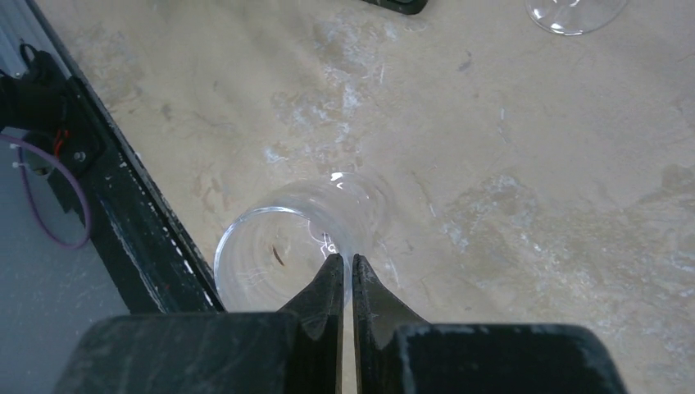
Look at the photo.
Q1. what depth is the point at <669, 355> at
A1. Approximately 0.253 m

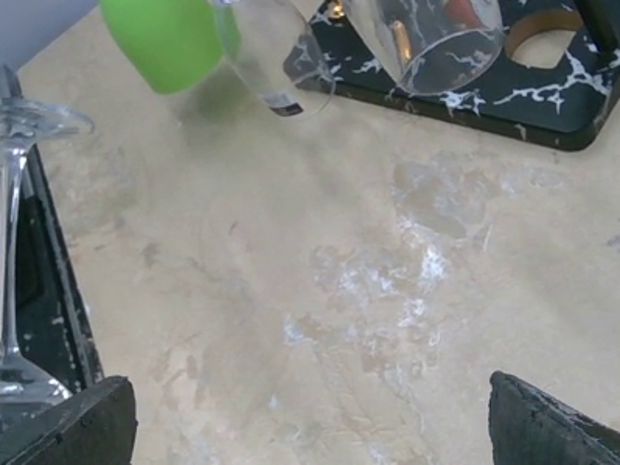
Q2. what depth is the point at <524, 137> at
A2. Approximately 0.438 m

